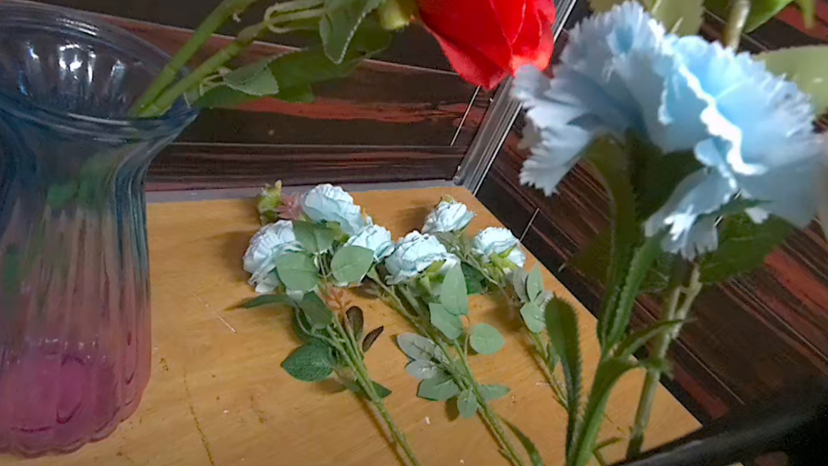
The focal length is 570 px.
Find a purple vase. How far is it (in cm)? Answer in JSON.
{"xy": [47, 334], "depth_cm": 29.2}
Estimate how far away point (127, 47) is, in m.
0.294
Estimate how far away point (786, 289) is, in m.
0.679
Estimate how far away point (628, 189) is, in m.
0.131
